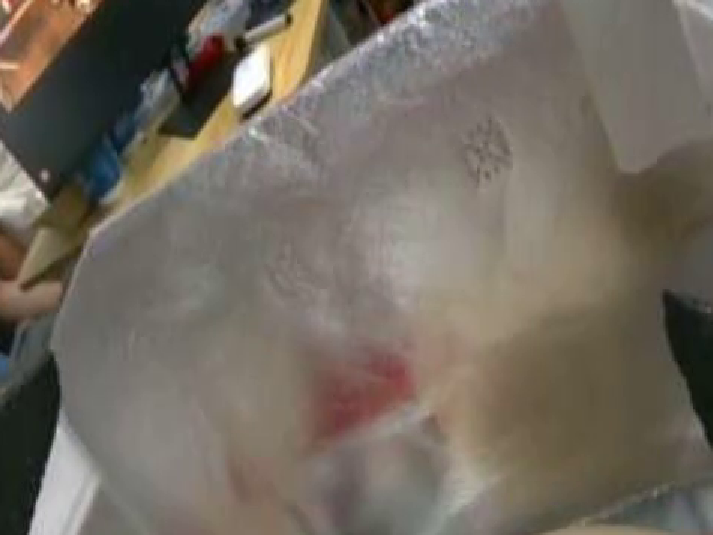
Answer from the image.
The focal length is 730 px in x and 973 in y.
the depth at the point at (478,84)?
The depth is 31.0 centimeters.
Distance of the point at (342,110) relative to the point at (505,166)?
They're about 7.3 centimeters apart.
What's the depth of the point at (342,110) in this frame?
I'd say 32.1 centimeters.
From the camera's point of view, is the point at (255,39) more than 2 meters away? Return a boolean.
false
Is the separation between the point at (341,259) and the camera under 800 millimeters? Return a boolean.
true
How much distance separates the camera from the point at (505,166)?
It's about 32.5 centimeters away.
